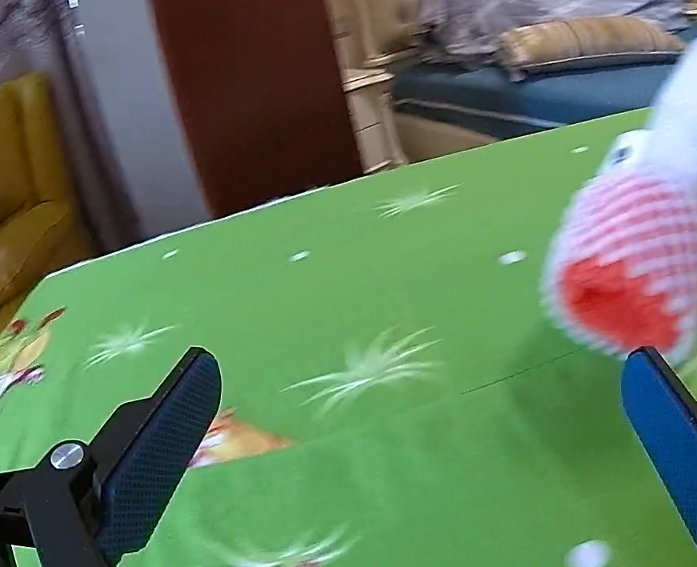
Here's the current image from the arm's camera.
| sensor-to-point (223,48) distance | 66 centimeters |
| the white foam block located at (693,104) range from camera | 16 centimeters |
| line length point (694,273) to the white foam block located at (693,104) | 7 centimeters |
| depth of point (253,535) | 18 centimeters |
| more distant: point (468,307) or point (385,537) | point (468,307) |
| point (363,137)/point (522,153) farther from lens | point (363,137) |
